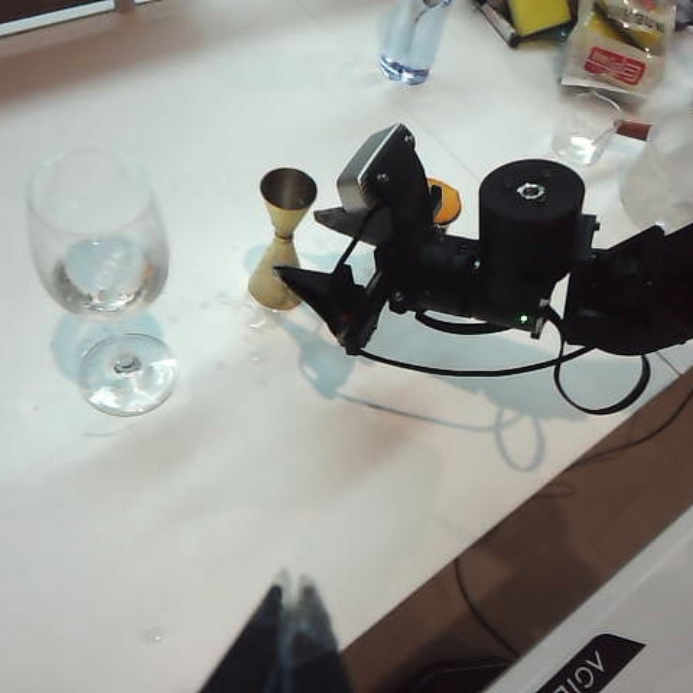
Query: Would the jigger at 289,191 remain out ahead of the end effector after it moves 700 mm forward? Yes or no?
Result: No.
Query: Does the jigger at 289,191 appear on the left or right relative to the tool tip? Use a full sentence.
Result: To line up with the jigger at 289,191, the gripper must shift left.
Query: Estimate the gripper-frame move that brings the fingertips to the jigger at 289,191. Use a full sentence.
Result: Using the gripper's own axes, the move from the fingertips to the jigger at 289,191 is 44 mm left, 58 mm down and 429 mm forward.
